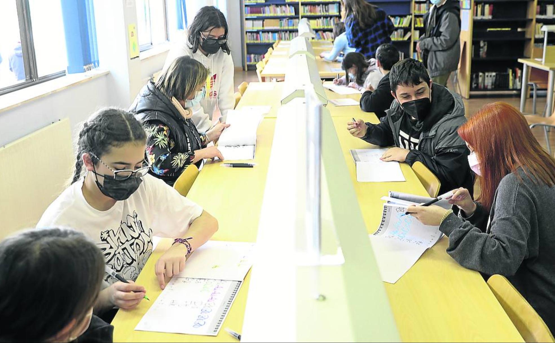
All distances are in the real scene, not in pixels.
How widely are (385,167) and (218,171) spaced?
808 millimetres

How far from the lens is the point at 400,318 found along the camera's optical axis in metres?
1.41

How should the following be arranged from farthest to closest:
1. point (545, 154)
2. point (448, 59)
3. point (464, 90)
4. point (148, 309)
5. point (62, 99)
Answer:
point (464, 90)
point (448, 59)
point (62, 99)
point (545, 154)
point (148, 309)

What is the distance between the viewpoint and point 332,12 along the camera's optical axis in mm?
11266

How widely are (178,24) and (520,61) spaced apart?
4.85m

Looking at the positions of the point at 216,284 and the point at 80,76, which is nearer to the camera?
the point at 216,284

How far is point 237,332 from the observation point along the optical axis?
4.33 feet

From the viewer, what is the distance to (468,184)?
2604mm

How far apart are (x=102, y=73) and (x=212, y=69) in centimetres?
104

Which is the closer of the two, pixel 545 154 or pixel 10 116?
pixel 545 154

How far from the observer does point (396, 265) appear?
167 cm

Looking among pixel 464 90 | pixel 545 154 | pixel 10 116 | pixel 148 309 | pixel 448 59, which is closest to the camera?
pixel 148 309

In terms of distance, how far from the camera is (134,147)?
166 centimetres

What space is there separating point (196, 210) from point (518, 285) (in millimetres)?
1084

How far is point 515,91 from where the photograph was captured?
27.9 feet

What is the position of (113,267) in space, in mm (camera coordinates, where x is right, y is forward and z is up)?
(-499, 1652, -291)

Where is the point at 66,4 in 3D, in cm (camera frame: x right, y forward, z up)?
(-153, 394, 121)

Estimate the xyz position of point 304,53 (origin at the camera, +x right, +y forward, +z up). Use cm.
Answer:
(15, 291, 63)

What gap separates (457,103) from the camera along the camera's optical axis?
265 cm

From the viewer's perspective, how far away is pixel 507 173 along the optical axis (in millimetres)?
1740

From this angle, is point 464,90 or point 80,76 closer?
point 80,76

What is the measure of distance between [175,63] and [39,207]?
133 centimetres

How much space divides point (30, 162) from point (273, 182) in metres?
2.38
